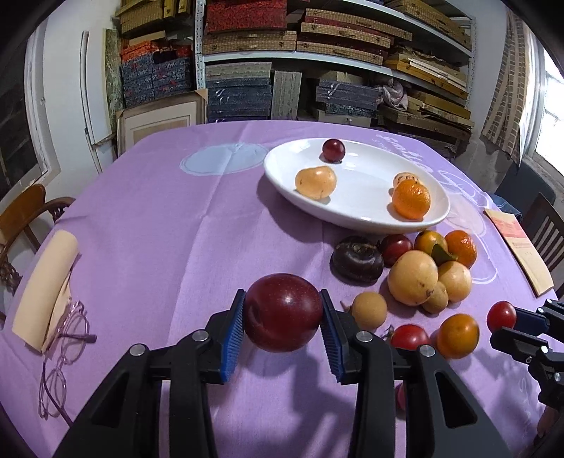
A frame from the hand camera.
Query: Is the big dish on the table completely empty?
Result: No
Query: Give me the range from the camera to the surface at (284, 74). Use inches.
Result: 39.8
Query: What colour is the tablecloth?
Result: Light purple
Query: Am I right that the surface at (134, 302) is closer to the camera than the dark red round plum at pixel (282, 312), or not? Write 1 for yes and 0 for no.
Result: 0
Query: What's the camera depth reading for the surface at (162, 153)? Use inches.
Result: 15.8
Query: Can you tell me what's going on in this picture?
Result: Black robotic grippers reach over a table scattered with round fruit-like items and a white dish, with one holding a dark red round item, in a room with stacked shelves behind.
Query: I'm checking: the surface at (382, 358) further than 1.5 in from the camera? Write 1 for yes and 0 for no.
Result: 1
